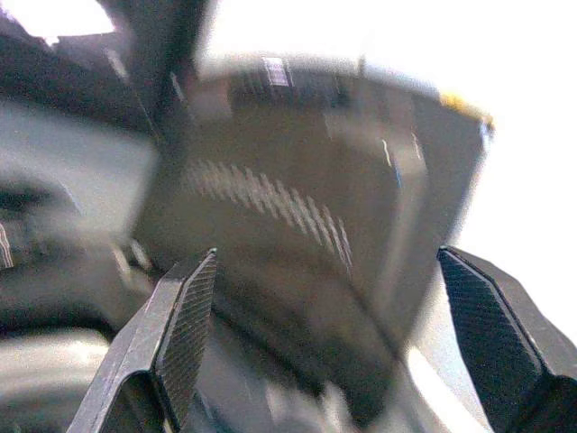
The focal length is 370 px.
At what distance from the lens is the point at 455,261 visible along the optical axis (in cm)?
10.3

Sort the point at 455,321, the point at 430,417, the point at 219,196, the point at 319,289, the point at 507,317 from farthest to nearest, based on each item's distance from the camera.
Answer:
the point at 219,196 → the point at 319,289 → the point at 430,417 → the point at 455,321 → the point at 507,317

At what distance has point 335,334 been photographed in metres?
0.32

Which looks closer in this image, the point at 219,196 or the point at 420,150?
the point at 420,150

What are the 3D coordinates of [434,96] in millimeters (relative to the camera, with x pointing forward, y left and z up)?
(308, -124, 98)

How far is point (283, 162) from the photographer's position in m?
0.40

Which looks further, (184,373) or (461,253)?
(461,253)

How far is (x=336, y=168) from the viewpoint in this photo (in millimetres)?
349

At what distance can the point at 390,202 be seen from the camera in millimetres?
303

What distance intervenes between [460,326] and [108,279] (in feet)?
1.61

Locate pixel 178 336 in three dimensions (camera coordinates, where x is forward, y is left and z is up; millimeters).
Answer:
(80, 23, -27)

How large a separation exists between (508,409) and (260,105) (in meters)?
0.40

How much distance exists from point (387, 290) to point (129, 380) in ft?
0.83

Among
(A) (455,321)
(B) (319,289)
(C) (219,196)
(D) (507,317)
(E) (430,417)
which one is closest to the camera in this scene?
(D) (507,317)

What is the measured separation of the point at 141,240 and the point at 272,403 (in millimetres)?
328

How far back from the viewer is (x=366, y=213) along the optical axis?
1.040 feet

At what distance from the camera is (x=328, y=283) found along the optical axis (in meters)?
0.34

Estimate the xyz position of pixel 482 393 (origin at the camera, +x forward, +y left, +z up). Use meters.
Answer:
(0.086, -0.046, -0.043)

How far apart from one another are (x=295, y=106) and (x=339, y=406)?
0.967 ft

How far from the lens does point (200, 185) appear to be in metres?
0.48

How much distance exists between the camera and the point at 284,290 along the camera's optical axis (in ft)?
1.23

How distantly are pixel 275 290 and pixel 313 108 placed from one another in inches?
7.64

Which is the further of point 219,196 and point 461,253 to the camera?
point 219,196
